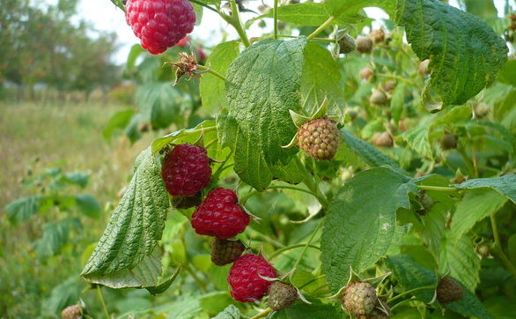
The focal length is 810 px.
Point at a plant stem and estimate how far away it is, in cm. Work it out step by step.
Location: (274, 188)
Edge pixels: (239, 200), (316, 194)
Size in pixels = sqrt((316 - 239)^2 + (200 - 194)^2) = 77 px
Real size ≈ 3.0 cm
Depth = focal length * real size / size in pixels = 810 * 3.0 / 77 = 31.6 cm
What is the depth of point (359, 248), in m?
0.297
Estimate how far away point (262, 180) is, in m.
0.301
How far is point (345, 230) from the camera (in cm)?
30.2
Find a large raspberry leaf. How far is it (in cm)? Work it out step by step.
Location: (263, 108)
Edge pixels: (253, 186), (274, 40)
Size in pixels = sqrt((274 - 253)^2 + (186 - 40)^2) = 148 px
Real size ≈ 5.3 cm
Depth = focal length * real size / size in pixels = 810 * 5.3 / 148 = 29.0 cm
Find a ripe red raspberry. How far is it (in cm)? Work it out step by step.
Location: (220, 215)
Edge pixels: (192, 219), (245, 211)
Size in pixels = sqrt((245 - 192)^2 + (219 - 211)^2) = 54 px
Real size ≈ 2.0 cm
Depth = focal length * real size / size in pixels = 810 * 2.0 / 54 = 30.0 cm
